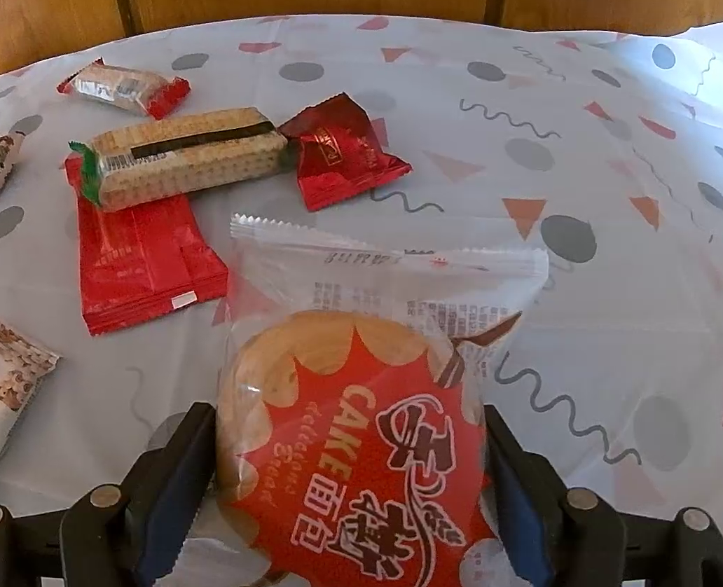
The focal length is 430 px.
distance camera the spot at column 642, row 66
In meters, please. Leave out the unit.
0.347
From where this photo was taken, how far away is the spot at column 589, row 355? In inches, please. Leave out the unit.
6.0
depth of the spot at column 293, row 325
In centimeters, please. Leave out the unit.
10.4
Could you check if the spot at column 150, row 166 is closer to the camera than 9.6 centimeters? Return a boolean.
false
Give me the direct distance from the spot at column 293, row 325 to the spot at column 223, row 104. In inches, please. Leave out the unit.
8.1
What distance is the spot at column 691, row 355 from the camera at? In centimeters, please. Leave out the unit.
15.3
